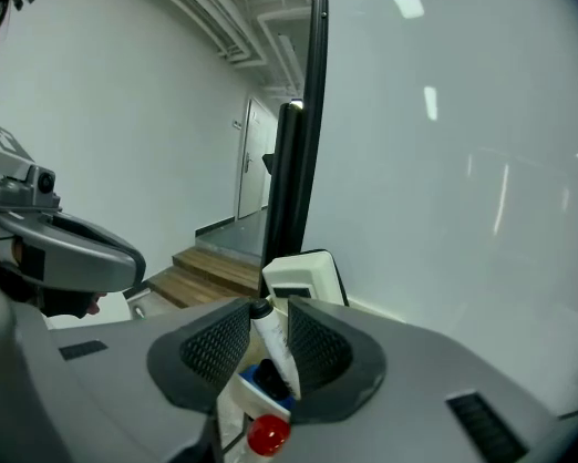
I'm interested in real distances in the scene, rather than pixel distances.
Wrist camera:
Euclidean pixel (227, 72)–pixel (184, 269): 242 cm
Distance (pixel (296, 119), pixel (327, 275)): 14 cm
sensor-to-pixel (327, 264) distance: 11 cm
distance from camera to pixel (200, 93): 124 cm
